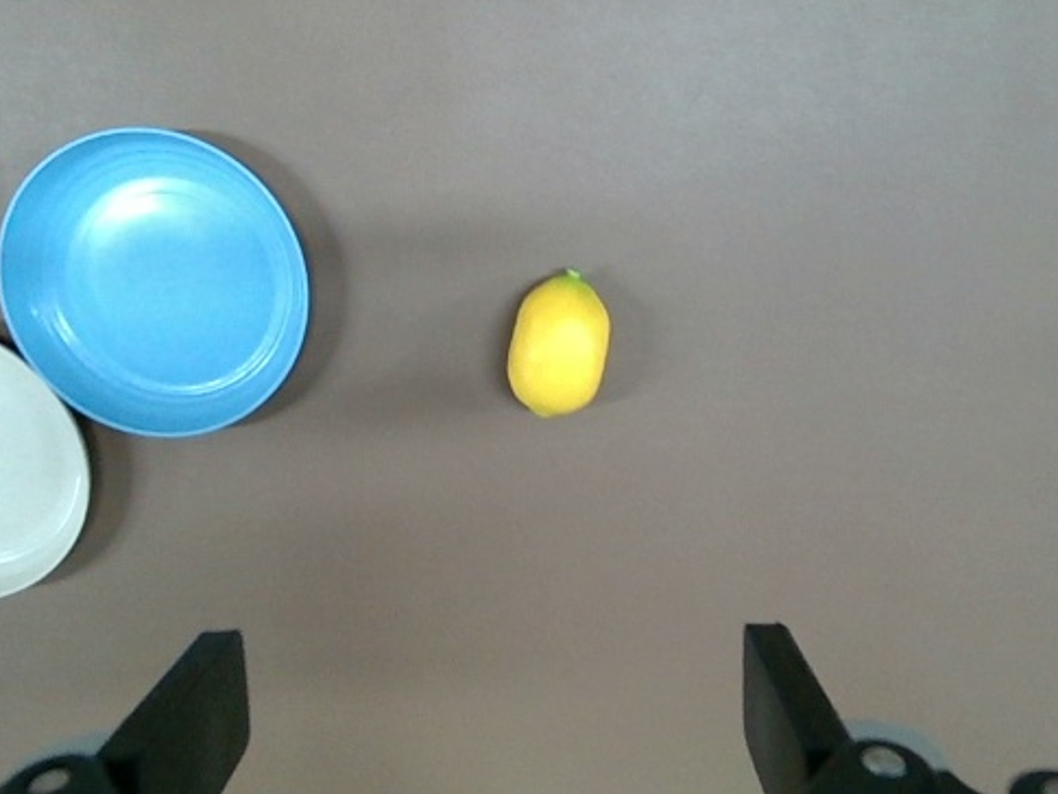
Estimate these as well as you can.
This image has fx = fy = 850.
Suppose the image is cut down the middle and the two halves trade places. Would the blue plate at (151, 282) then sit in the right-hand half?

yes

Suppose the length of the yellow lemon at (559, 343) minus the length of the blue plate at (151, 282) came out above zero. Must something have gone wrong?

yes

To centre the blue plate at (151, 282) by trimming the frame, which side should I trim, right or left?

right

